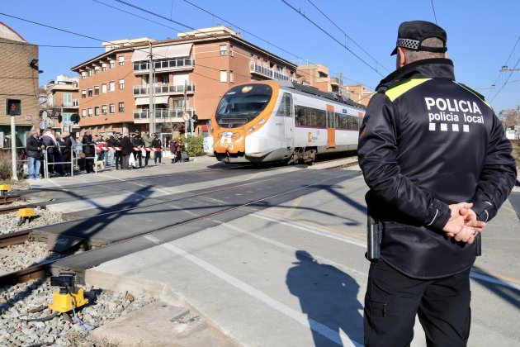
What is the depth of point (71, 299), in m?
4.07
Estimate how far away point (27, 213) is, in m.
8.21
